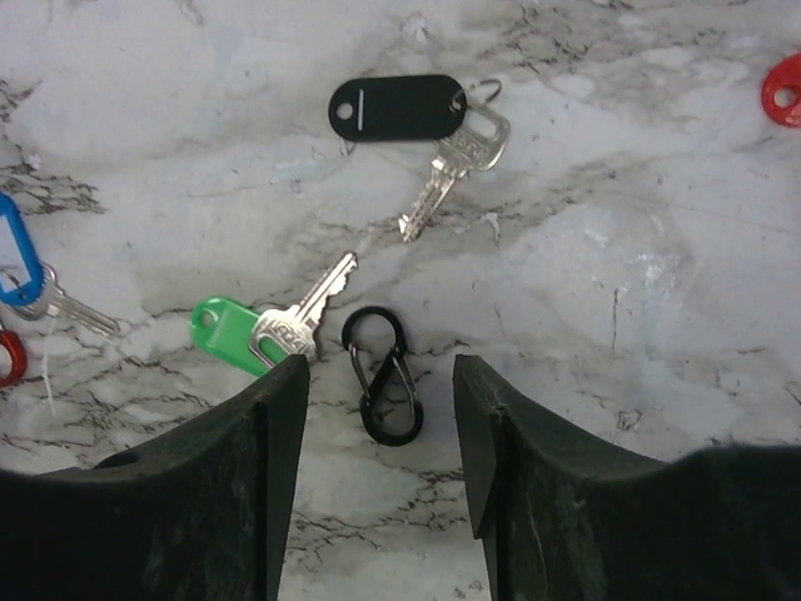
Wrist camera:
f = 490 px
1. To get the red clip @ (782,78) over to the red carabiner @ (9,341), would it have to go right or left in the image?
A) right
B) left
B
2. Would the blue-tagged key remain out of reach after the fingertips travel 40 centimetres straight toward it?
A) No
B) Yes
A
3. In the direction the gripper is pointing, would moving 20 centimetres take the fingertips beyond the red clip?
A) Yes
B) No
A
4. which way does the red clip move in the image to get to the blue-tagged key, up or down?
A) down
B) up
A
